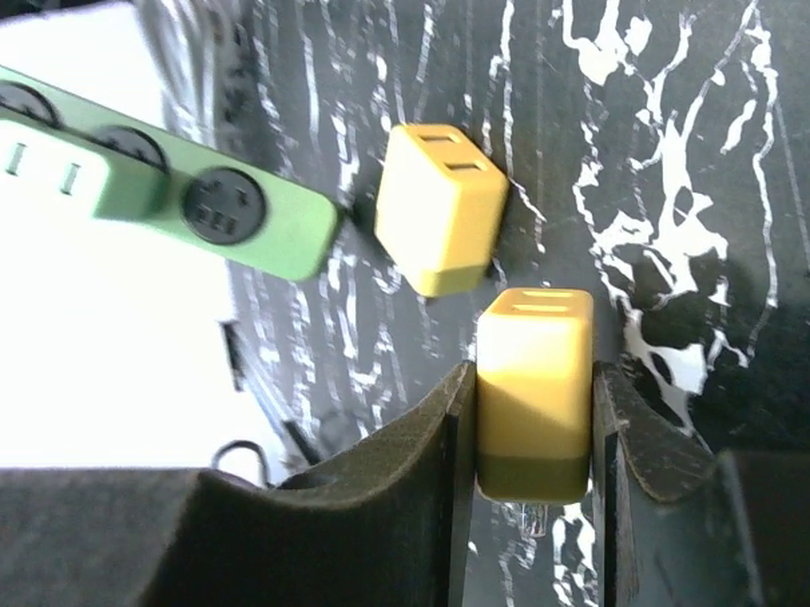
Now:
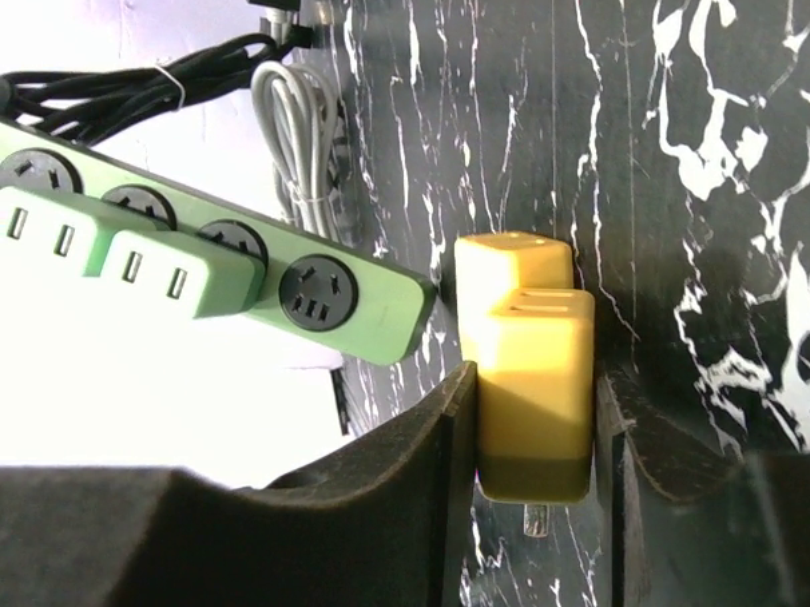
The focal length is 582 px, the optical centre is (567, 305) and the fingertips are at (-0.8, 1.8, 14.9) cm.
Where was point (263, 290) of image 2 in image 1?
[163, 200]
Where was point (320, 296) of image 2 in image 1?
[226, 209]
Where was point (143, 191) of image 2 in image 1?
[22, 91]
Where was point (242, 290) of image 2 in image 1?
[141, 197]
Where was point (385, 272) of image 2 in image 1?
[296, 189]
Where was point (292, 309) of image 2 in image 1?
[195, 221]
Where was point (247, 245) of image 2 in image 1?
[145, 153]
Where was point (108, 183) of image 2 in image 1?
out of view
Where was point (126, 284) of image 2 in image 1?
[10, 177]
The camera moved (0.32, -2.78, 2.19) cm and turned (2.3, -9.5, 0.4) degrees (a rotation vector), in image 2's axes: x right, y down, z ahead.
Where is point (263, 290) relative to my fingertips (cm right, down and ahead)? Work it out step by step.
In image 1: (163, 200)
Lens distortion: small
With the camera's turn undone = (163, 200) rotated by (-2.3, 9.5, -0.4) degrees = (294, 235)
Disparity in y = 235 - 290 = -55 px
Pixels from centre = 235 - 305 = -70 px
Depth = (focal length * move down - pixels from centre * move ahead) / disparity = (582 * (-2.78) - (-70) * 2.19) / (-55) = (-1617.96 - (-153.3)) / (-55) = -1464.66 / (-55) = 26.6 cm
Right of the camera ≈ -14.0 cm
Down from the camera ≈ -0.7 cm
Offset = (right, down, depth) - fingertips = (-14.0, -0.7, 26.6) - (-0.8, 1.8, 14.9) = (-13.2, -2.5, 11.7) cm
Between the fingers? no
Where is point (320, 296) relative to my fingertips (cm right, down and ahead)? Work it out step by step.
In image 1: (226, 209)
Lens distortion: small
With the camera's turn undone = (226, 209) rotated by (-2.3, 9.5, -0.4) degrees = (346, 241)
Disparity in y = 241 - 296 = -55 px
Pixels from centre = 241 - 305 = -64 px
Depth = (focal length * move down - pixels from centre * move ahead) / disparity = (582 * (-2.78) - (-64) * 2.19) / (-55) = (-1617.96 - (-140.16)) / (-55) = -1477.8 / (-55) = 26.9 cm
Right of the camera = (x - centre x) * depth / focal length = (320 - 567) * 26.9 / 582 = -11.4 cm
Down from the camera = (y - centre y) * depth / focal length = (296 - 305) * 26.9 / 582 = -0.4 cm
Offset = (right, down, depth) - fingertips = (-11.4, -0.4, 26.9) - (-0.8, 1.8, 14.9) = (-10.6, -2.2, 12.0) cm
Between the fingers? no
